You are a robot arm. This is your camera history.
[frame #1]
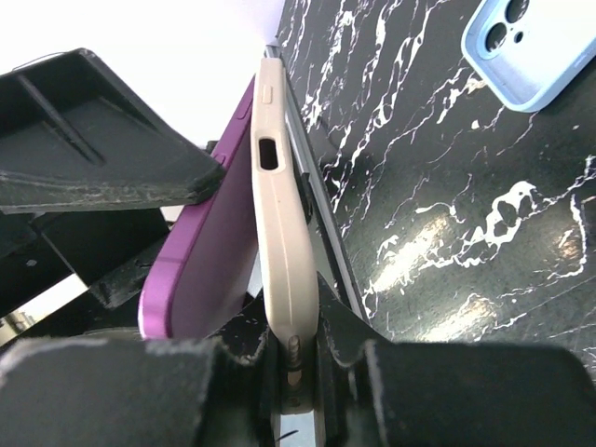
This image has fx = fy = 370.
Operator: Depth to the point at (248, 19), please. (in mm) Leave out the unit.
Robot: 652
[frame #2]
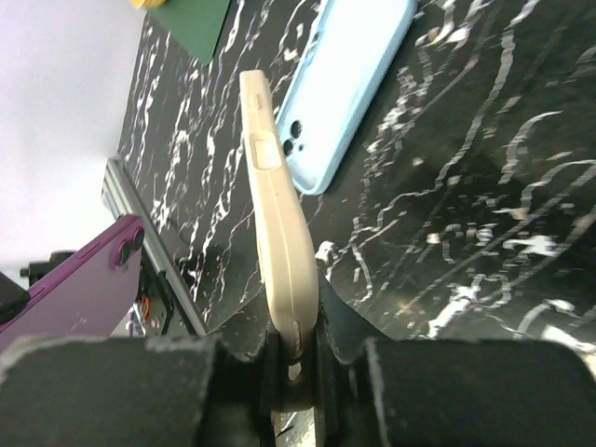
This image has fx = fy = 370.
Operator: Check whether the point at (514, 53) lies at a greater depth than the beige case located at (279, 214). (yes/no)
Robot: Yes
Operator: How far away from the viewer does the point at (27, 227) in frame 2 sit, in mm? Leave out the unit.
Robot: 730
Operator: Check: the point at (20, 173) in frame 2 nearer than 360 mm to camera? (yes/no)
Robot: No
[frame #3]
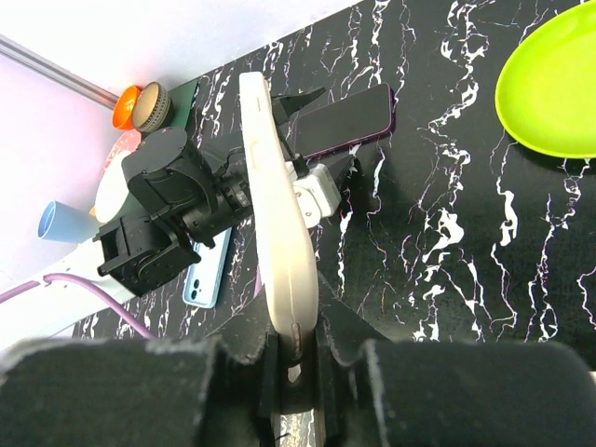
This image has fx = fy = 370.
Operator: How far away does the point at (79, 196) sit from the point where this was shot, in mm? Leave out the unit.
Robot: 907
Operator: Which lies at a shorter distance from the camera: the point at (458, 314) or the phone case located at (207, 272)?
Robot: point at (458, 314)
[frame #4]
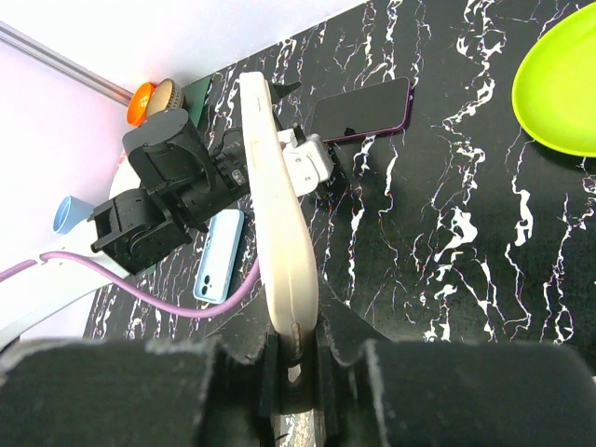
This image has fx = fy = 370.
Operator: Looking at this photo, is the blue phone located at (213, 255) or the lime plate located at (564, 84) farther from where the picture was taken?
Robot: blue phone
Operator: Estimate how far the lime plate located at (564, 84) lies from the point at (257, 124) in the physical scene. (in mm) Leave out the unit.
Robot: 333
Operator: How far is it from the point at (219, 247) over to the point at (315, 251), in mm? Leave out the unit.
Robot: 201
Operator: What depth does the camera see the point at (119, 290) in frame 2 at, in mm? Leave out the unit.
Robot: 216
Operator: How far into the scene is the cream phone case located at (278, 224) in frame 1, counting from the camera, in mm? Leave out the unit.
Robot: 87
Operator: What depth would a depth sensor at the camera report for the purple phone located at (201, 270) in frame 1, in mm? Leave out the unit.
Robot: 99
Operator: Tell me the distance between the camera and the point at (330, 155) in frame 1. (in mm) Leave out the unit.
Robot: 435
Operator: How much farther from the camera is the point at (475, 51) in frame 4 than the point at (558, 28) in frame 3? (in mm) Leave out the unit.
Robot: 67
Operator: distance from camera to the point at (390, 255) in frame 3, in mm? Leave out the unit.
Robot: 395
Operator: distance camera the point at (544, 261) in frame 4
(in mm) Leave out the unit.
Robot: 304
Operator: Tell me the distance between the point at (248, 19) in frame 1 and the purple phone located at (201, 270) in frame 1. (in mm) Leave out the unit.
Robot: 678
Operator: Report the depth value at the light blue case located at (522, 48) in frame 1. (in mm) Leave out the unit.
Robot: 199
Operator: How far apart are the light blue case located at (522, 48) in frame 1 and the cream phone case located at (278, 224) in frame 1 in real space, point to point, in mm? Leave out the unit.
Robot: 196
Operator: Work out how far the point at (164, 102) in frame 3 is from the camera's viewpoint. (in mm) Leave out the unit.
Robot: 774
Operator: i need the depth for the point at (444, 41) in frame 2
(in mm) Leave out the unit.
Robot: 213
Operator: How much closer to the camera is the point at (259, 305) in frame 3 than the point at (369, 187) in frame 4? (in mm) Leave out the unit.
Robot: 343
